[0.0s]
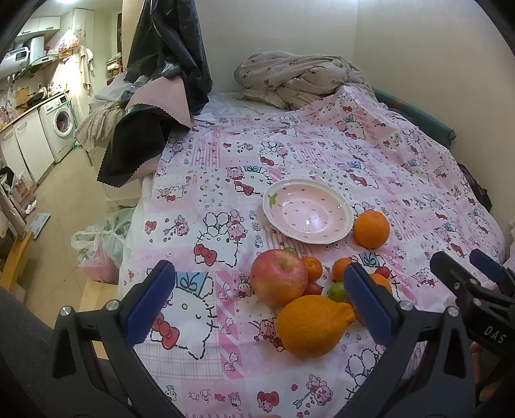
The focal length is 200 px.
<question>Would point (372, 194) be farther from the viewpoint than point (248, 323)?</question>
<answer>yes</answer>
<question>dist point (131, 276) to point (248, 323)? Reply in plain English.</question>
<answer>The distance is about 7.6 in.</answer>
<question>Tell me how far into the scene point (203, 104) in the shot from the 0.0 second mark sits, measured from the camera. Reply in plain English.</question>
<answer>Around 29.8 in.</answer>
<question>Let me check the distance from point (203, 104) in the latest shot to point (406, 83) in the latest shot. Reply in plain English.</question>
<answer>About 54.3 in, straight-line.</answer>
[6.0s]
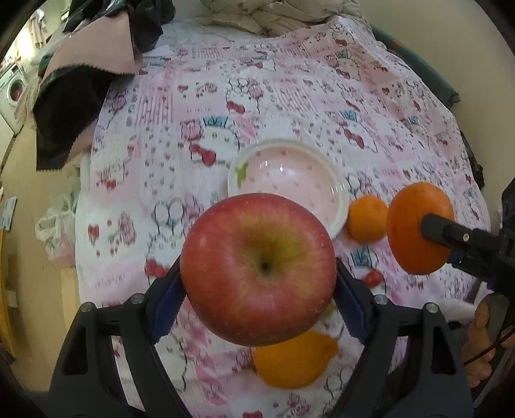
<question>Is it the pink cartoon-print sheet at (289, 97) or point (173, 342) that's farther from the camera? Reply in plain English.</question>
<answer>The farther one is the pink cartoon-print sheet at (289, 97).</answer>
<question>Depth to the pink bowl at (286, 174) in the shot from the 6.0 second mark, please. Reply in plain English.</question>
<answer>The pink bowl at (286, 174) in the shot from the 6.0 second mark sits about 13.6 in away.</answer>
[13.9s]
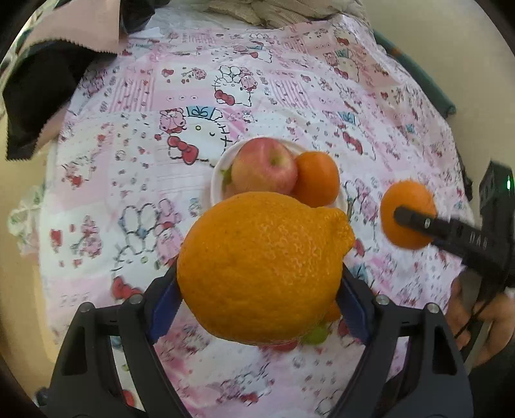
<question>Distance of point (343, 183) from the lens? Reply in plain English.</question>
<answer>Estimated at 13.3 in.</answer>
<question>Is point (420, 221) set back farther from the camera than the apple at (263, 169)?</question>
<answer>no</answer>
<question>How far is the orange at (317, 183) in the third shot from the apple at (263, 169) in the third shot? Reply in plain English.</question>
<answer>approx 3.1 in</answer>
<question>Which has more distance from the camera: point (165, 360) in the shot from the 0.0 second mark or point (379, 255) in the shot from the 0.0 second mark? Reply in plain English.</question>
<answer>Point (379, 255) in the shot from the 0.0 second mark lies farther out.</answer>
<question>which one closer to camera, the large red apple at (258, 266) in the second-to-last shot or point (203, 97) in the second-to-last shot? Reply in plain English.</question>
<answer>That would be the large red apple at (258, 266) in the second-to-last shot.</answer>
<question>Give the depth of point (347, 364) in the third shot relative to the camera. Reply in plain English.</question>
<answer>Maybe 7.7 in.</answer>
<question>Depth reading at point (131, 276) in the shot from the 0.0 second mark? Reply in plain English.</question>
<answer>Somewhere near 9.9 in.</answer>
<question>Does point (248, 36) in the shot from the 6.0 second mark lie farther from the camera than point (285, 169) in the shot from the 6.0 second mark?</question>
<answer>yes</answer>
